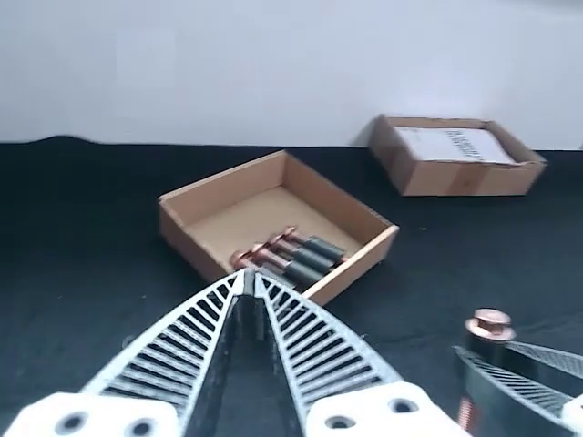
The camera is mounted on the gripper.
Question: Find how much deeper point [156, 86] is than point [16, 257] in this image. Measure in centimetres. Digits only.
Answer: 13.9

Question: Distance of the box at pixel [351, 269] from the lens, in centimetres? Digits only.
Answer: 40.9

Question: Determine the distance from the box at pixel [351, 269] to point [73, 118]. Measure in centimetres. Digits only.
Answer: 39.8

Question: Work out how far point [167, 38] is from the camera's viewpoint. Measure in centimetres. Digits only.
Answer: 50.0

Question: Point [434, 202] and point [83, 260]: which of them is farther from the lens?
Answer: point [434, 202]

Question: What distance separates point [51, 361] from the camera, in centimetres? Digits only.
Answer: 32.4

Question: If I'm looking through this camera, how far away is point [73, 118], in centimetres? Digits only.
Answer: 53.2

